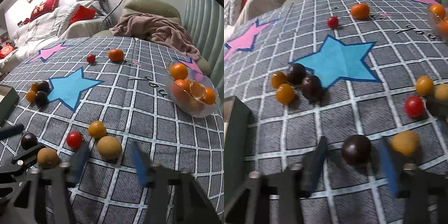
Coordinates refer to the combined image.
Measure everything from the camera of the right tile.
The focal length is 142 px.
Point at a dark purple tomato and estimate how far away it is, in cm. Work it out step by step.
Pixel: (356, 149)
Edge pixels: (341, 150), (371, 150)
Span in the image = 371 - 341 = 30 px
Real span ~ 2.4 cm
Depth = focal length * real span / span in the image = 142 * 2.4 / 30 = 11.4 cm
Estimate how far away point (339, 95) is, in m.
0.16
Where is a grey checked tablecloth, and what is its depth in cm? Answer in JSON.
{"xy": [342, 116], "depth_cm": 14.3}
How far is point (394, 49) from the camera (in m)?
0.20
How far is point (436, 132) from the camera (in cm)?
12.6
